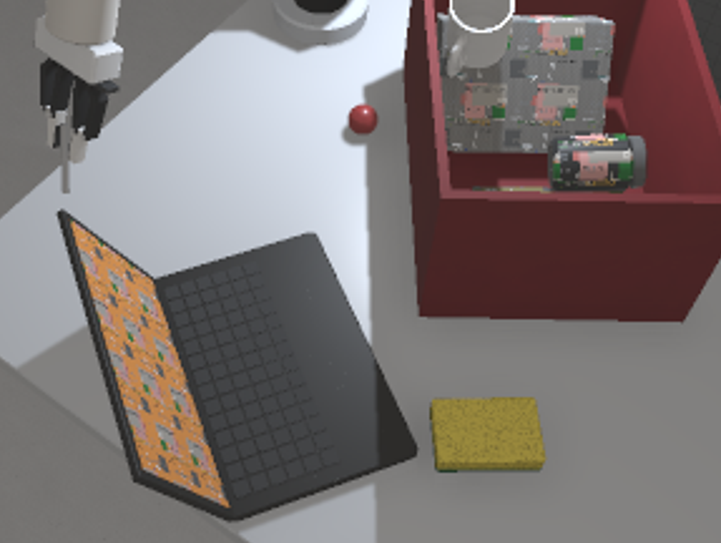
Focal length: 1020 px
distance from camera to the sponge @ (486, 433): 1.1 meters.
the spot at (360, 164) to the jar @ (596, 162) dist: 0.3 meters.
the box @ (531, 86) depth estimate: 1.2 meters.
estimated depth of the laptop @ (237, 375): 1.1 meters.
farther from lens, the spot at (164, 8) or the spot at (129, 247): The spot at (164, 8).
Distance (the box @ (531, 86), the sponge @ (486, 433)): 0.4 meters.
the spot at (270, 453)/the spot at (410, 119) farther from lens: The spot at (410, 119).
